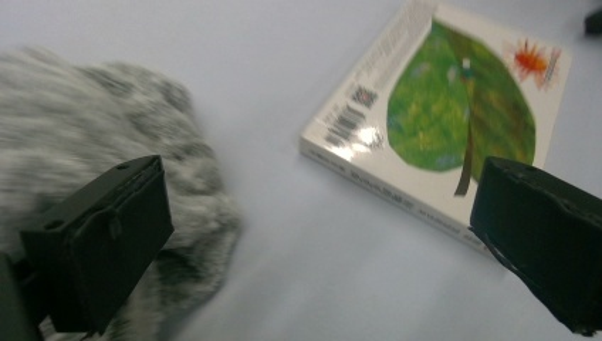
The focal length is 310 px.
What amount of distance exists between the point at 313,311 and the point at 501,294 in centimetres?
9.8

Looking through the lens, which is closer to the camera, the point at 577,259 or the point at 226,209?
the point at 577,259

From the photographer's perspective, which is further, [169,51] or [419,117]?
[169,51]

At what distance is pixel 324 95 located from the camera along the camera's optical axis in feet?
0.715

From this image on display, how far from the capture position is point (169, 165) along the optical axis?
150mm

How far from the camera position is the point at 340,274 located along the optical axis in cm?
16.2

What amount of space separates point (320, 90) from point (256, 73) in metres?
0.049

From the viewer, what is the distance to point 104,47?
0.236 metres

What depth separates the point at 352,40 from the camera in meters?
0.245

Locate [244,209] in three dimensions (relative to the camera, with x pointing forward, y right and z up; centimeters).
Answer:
(17.7, -3.2, -2.2)

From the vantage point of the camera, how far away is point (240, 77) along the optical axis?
0.735 feet

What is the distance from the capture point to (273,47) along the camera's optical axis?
240 millimetres

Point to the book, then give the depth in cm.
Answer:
(439, 112), 19.4 cm

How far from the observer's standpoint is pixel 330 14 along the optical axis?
10.22 inches

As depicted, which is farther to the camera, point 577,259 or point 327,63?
point 327,63

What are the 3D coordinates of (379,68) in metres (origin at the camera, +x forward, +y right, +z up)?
(0.212, 0.054, 0.070)

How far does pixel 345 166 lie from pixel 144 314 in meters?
0.121

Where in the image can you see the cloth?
(91,134)

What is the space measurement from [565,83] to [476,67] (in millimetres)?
75
